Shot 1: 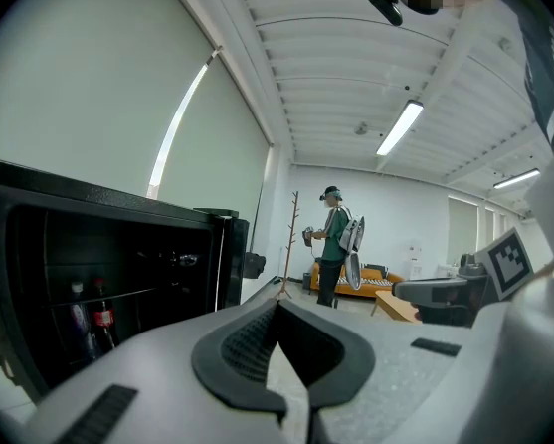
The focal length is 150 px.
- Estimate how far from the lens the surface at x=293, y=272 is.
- about 10.7 feet
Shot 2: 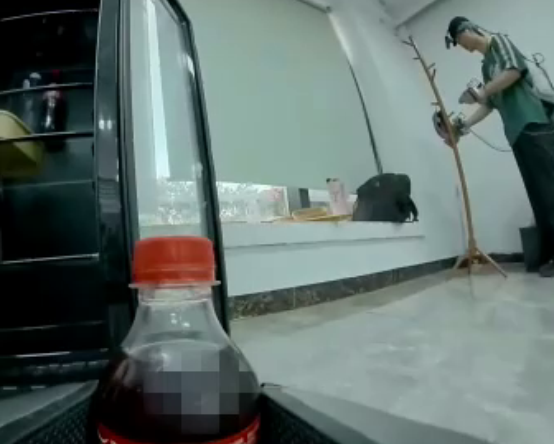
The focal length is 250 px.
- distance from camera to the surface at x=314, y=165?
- about 5.4 feet
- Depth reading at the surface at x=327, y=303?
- about 4.0 feet
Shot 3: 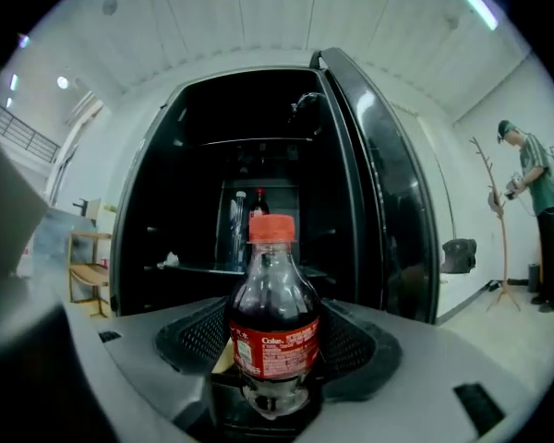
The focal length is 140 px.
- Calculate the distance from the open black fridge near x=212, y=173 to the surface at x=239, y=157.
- about 0.4 feet
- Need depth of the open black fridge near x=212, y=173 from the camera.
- about 1.4 feet
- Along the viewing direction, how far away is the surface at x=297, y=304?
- about 0.2 feet
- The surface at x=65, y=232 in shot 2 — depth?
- about 1.4 feet
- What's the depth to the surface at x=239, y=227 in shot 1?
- about 1.1 feet
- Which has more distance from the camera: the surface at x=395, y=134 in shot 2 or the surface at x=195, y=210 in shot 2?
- the surface at x=395, y=134 in shot 2
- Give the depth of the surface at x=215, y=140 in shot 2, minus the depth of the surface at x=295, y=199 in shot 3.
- 2.5 feet
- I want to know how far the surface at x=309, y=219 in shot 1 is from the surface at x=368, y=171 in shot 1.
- about 5.9 feet
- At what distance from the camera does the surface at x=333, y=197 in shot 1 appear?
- about 6.0 feet
